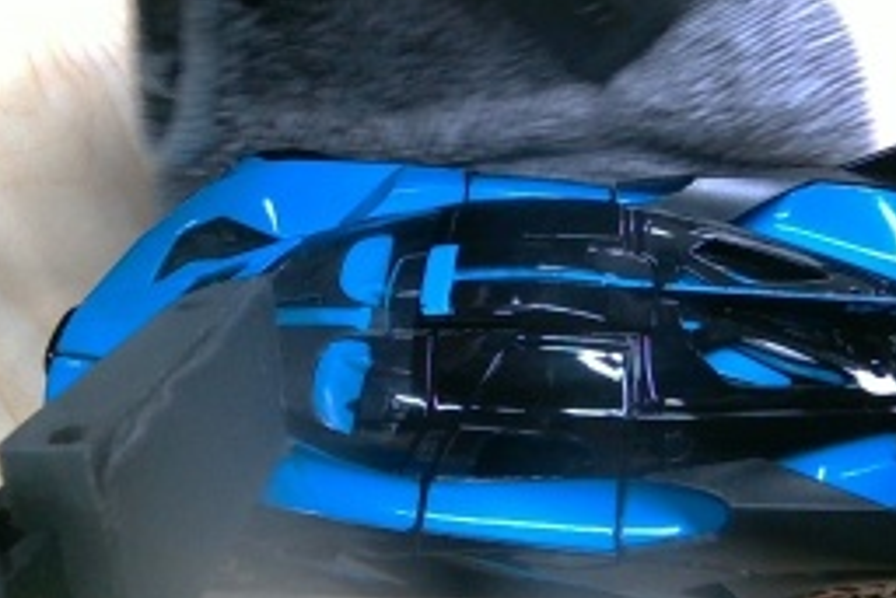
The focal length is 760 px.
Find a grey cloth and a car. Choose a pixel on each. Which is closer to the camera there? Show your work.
Grey cloth: pixel (379, 68), depth ~ 13.4 cm
Car: pixel (600, 403), depth ~ 9.4 cm
Depths: 9.4 < 13.4
Closer: car
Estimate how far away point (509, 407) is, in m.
0.095
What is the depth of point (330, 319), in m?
0.108
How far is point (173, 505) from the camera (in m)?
0.066
